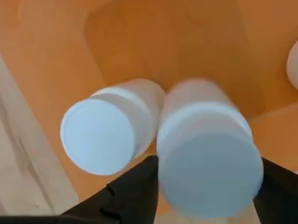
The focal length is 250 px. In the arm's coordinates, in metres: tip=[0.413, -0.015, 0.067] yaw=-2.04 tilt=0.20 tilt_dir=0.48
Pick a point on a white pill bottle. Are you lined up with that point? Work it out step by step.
White pill bottle: pixel (204, 156)
Going straight down, the gripper lands at: (202, 164)
Gap right in the picture ≈ 0.002 m
Gap up in the picture ≈ 0.013 m
Picture right, in the arm's axes = (cos(yaw), sin(yaw)) = (cos(-2.04), sin(-2.04)) = (-0.452, -0.892)
Picture up, in the arm's axes = (-sin(yaw), cos(yaw)) = (0.892, -0.452)
Move = gap right × picture right + gap up × picture up = 0.002 × (-0.452, -0.892) + 0.013 × (0.892, -0.452) = (0.011, -0.008) m
Target = tip + move = (0.413, -0.015) + (0.011, -0.008) = (0.424, -0.023) m
Distance to move = √(0.011² + (-0.008)²) = 0.014 m
Lined up (within 0.02 m)? 0.014 < 0.02, so yes
